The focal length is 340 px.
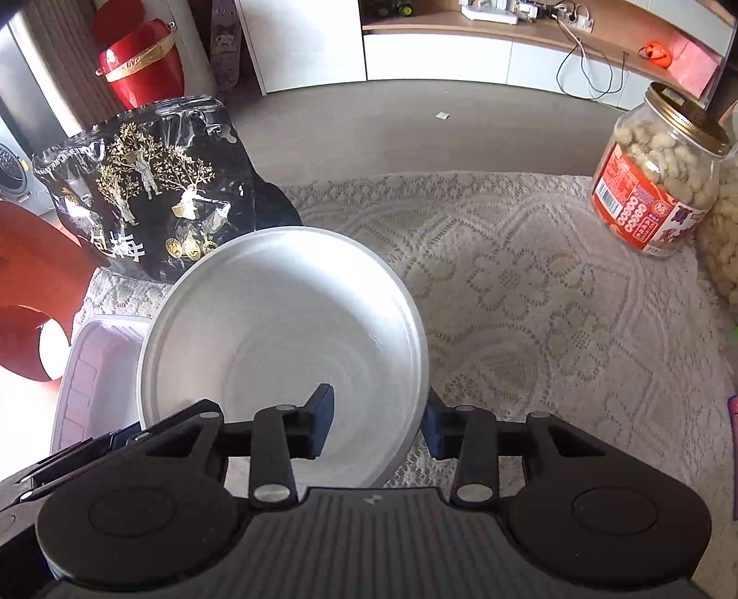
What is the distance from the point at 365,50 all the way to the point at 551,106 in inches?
30.83

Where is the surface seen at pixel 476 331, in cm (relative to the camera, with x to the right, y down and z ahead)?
(7.3, 1.5, 23.6)

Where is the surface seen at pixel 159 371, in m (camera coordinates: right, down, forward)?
(-0.100, 0.028, 0.137)

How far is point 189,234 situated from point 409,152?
35.70 inches

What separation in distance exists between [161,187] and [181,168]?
0.023 meters

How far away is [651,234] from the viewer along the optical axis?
9.01 inches

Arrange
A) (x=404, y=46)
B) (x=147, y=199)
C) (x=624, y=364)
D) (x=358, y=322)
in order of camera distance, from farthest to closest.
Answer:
(x=404, y=46) → (x=624, y=364) → (x=147, y=199) → (x=358, y=322)

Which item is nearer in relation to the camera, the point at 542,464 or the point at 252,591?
the point at 252,591

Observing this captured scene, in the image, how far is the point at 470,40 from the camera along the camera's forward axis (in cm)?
98.1

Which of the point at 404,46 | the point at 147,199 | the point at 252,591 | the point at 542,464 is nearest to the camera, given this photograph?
the point at 252,591

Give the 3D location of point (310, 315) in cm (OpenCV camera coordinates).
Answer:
(-2.9, 0.2, 15.6)

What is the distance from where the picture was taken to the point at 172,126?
14.8 centimetres

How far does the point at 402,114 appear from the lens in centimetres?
106.6

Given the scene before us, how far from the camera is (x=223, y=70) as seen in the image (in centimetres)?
121.5

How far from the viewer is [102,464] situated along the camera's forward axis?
2.02 inches

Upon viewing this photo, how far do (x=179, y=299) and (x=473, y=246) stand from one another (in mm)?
219

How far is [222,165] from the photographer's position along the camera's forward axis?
0.172m

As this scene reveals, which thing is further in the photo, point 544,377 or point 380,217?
point 380,217

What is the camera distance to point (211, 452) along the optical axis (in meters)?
0.071

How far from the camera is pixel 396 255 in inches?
10.68

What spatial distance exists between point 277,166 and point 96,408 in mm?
930

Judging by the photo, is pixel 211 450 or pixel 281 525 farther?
pixel 211 450

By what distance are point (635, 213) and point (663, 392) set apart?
155 mm
